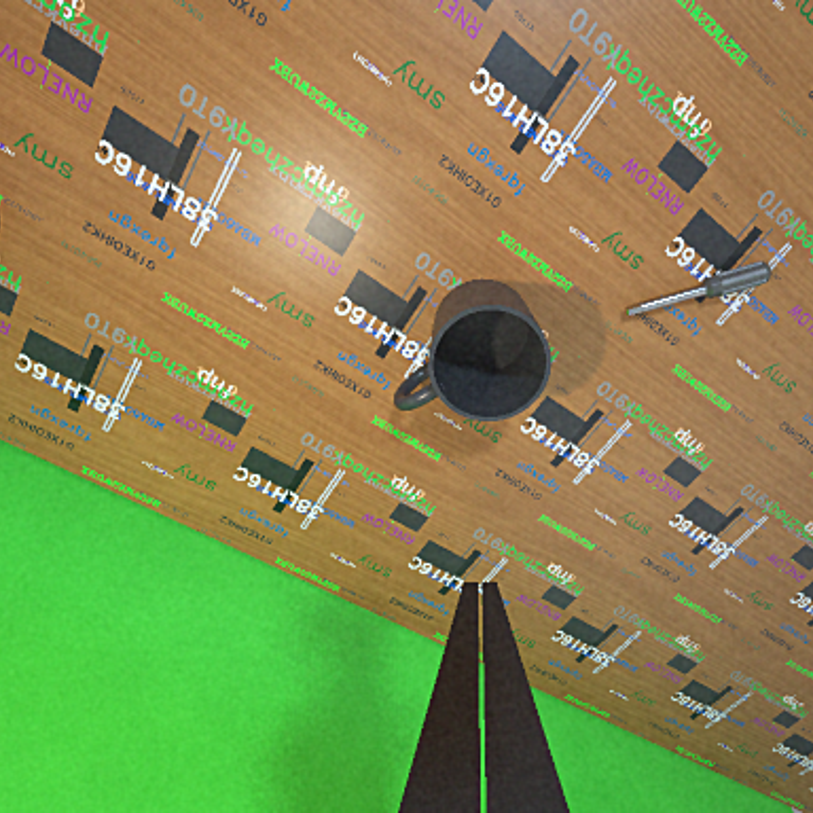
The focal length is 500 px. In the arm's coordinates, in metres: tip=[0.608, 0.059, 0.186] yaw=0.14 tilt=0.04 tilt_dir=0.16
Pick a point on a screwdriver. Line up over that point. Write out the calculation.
Screwdriver: pixel (710, 286)
Where the gripper would land: (462, 316)
Offset right in the image ≈ 0.175 m
Offset up in the image ≈ 0.019 m
Image right, in the arm's axes = (cos(yaw), sin(yaw)) = (cos(0.14), sin(0.14)) = (0.990, 0.140)
Image up, in the arm's axes = (-sin(yaw), cos(yaw)) = (-0.140, 0.990)
Move = offset right * image right + offset up * image up = 0.175 * (0.990, 0.140) + 0.019 * (-0.140, 0.990) = (0.171, 0.043) m
Target = tip + move = (0.608, 0.059) + (0.171, 0.043) = (0.779, 0.102) m
Length of the move = sqrt(0.171^2 + 0.043^2) = 0.176 m
Lined up to begin with (within 0.02 m)? 0.176 >= 0.02, so no
